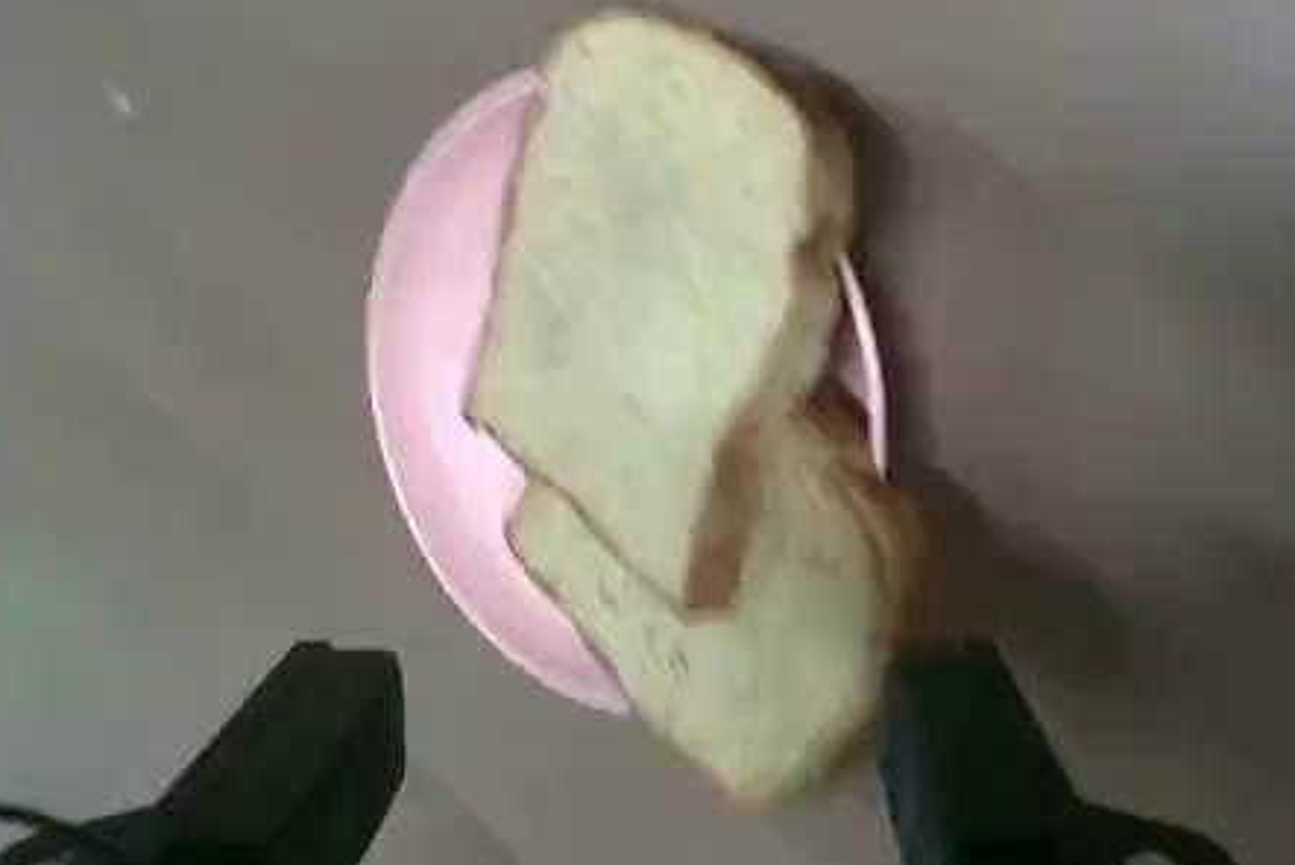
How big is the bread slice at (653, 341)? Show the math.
Real size ≈ 14.0 cm
Edge pixels: (609, 540), (720, 42)
Size in pixels = √((720 − 609)² + (540 − 42)²) = 510 px
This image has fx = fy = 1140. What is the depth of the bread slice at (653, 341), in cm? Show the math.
Distance = focal length × real size / size in pixels = 1140 × 14.0 / 510 = 31.3 cm
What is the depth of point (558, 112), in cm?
31.9
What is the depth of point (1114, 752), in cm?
29.6
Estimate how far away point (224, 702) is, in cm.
53.5
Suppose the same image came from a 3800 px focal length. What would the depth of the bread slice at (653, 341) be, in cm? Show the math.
Distance = focal length × real size / size in pixels = 3800 × 14.0 / 510 = 104.3 cm
